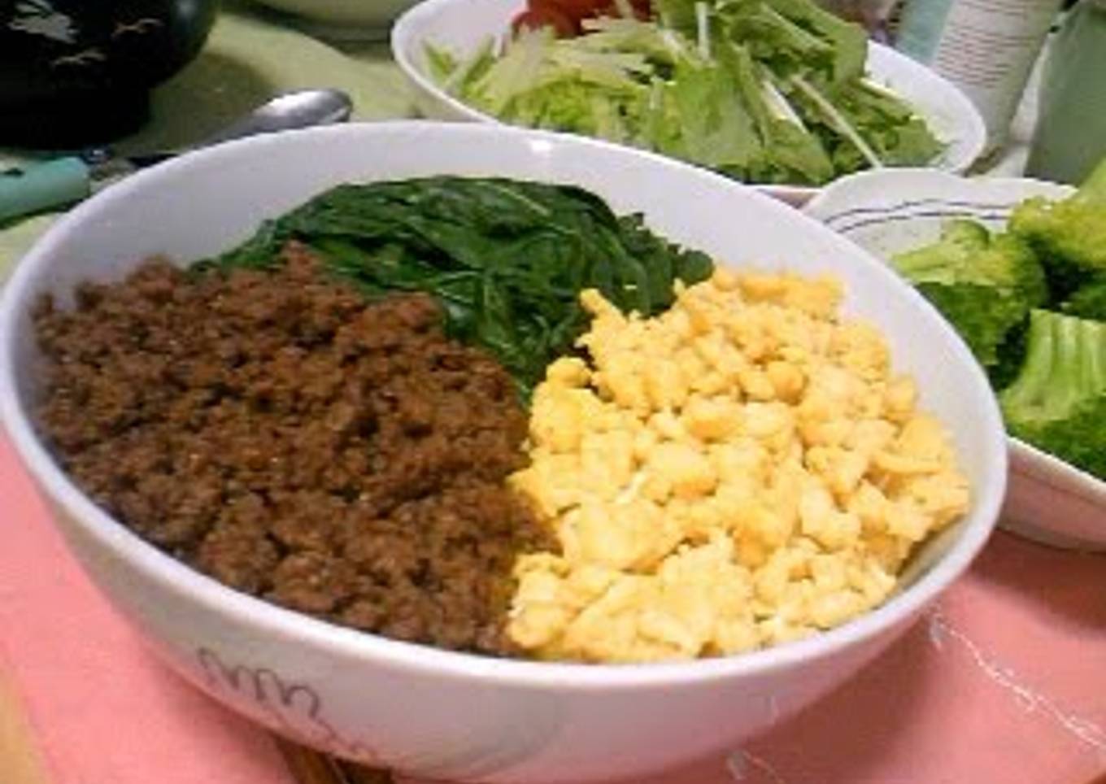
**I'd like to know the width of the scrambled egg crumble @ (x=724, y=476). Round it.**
7 cm

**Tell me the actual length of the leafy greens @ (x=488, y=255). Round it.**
9 cm

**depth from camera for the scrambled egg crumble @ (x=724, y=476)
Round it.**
39 cm

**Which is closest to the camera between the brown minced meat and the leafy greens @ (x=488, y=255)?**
The brown minced meat

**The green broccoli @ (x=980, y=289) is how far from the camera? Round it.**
48 cm

